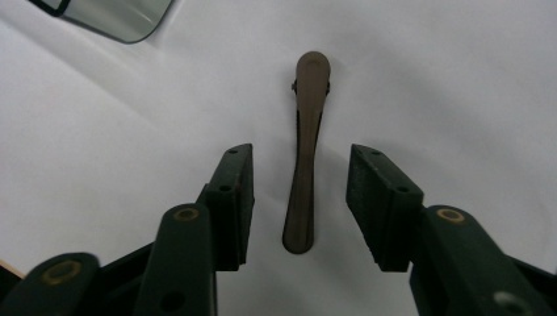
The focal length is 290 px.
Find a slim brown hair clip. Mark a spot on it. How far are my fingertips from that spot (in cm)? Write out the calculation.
Where the fingertips would meet: at (300, 174), depth ≈ 11.2 cm
Slim brown hair clip: at (305, 148), depth ≈ 11.5 cm
Ahead = object depth - fingertip depth = 11.5 - 11.2 = 0.3 cm
Right of the fingertips ≈ 0.2 cm
Down from the fingertips ≈ -1.0 cm
Total distance = sqrt(ahead^2 + right^2 + down^2) = sqrt(0.3^2 + 0.2^2 + (-1.0)^2) = 1.1 cm
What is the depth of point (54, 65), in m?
0.119
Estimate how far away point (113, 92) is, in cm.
11.9
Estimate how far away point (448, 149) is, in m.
0.115
